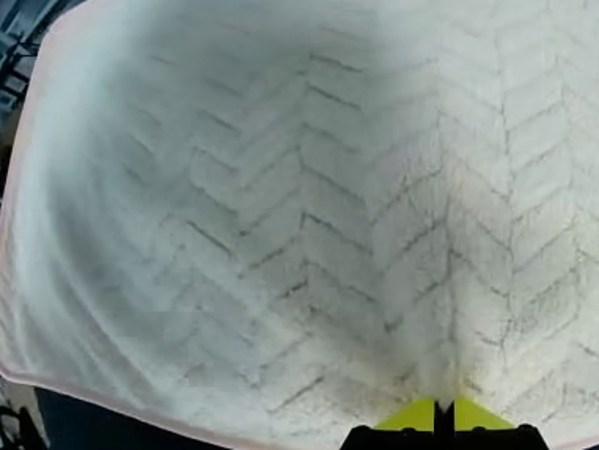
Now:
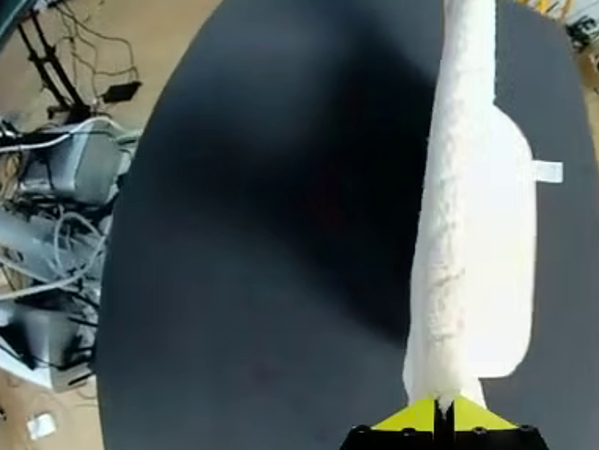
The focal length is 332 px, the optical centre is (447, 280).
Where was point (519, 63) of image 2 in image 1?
out of view
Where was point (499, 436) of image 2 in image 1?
on the gripper
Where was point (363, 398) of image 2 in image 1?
out of view
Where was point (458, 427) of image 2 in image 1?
on the gripper
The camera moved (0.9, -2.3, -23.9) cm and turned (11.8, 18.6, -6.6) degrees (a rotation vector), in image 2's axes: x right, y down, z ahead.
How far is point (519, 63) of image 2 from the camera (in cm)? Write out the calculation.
Same point in image 1: out of view, so can't triangulate
Depth by eye ≈ 49.4 cm
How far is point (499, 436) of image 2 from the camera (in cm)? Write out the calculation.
Same point in image 1: it moves with the camera, so can't triangulate
Depth by eye ≈ 8.7 cm
